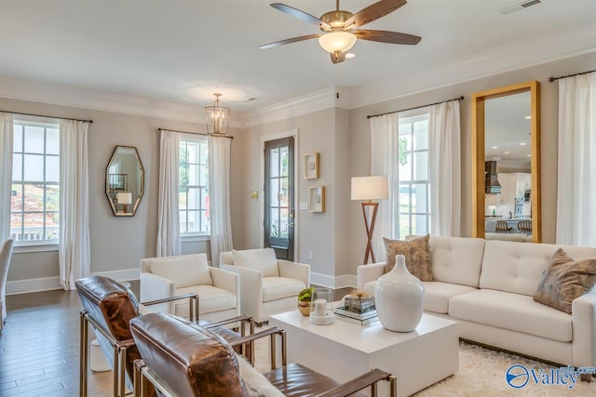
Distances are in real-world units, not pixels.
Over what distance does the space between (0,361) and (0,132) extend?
3.55 metres

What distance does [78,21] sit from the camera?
145 inches

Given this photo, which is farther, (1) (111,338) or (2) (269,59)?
(2) (269,59)

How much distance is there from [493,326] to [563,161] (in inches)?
75.9

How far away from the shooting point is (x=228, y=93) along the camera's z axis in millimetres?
6164

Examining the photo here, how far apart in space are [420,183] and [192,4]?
3557mm

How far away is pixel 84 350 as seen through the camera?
2.33 meters

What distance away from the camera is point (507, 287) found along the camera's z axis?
361cm

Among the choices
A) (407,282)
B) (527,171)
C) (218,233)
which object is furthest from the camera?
(218,233)

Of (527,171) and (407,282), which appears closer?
(407,282)

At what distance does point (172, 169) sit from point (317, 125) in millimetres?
2648

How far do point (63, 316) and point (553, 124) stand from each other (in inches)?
226

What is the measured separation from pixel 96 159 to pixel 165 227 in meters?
1.53

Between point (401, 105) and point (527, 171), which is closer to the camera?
point (527, 171)

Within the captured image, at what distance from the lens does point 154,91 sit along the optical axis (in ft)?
19.8

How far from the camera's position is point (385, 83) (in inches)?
219

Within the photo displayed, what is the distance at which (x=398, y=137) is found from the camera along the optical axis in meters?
5.41

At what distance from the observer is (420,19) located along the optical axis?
143 inches

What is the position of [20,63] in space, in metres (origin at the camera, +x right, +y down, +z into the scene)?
(-3.46, -1.68, 4.80)

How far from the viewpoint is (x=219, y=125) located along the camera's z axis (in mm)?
5840

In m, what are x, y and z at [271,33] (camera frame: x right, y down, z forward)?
(-0.27, -1.68, 3.94)

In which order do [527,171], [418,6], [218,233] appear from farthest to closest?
[218,233] → [527,171] → [418,6]

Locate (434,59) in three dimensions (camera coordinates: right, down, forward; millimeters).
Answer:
(1655, -1694, 4684)
